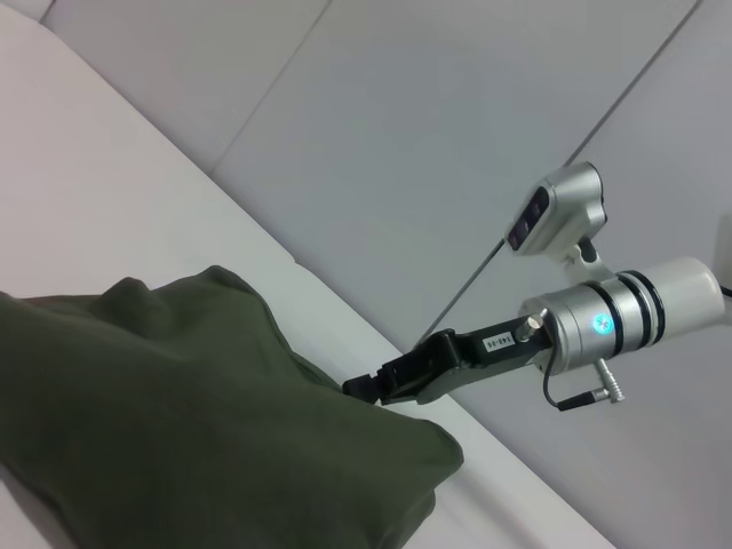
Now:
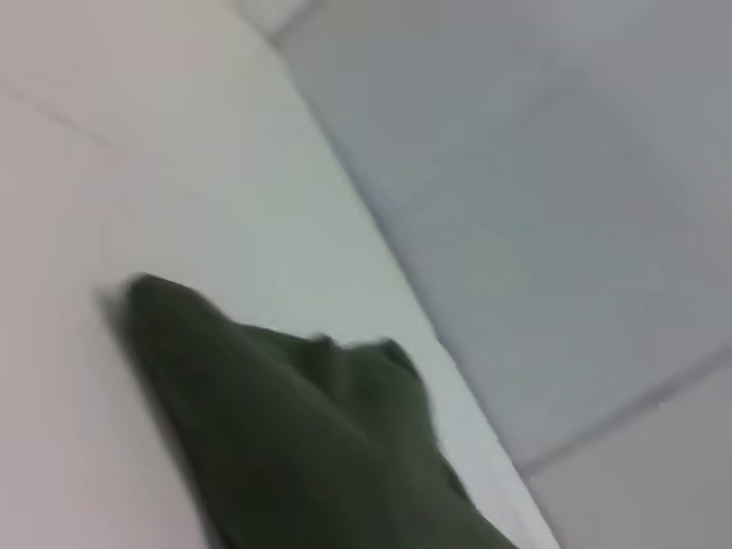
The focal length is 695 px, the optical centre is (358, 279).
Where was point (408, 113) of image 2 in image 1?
[198, 53]
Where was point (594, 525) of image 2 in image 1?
[490, 378]
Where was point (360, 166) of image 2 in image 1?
[169, 121]
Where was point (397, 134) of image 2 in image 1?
[194, 77]
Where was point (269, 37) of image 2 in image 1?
[28, 18]
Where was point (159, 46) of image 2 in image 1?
out of view
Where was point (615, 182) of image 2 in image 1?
[411, 59]
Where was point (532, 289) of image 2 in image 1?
[370, 186]
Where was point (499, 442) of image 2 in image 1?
[386, 337]
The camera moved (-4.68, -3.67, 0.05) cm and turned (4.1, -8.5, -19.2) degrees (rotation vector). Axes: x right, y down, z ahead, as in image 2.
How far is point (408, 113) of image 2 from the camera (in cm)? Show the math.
Match in image 1: (198, 53)
Lens distortion: small
Without the rotation = (198, 53) rotated by (-4.1, 8.5, 19.2) degrees = (376, 87)
Disparity in x = 376 − 408 = -32 px
Pixels from centre = 376 − 358 = 18 px
Depth = (focal length × move right − pixels from centre × move ahead) ÷ disparity = (695 × (-4.68) − 18 × 0.05) ÷ (-32) = (-3252.6 − 0.9) ÷ (-32) = -3253.5 ÷ (-32) = 101.7 cm
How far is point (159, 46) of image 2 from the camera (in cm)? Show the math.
Match in image 1: out of view, so can't triangulate
Estimated depth ≈ 63.3 cm
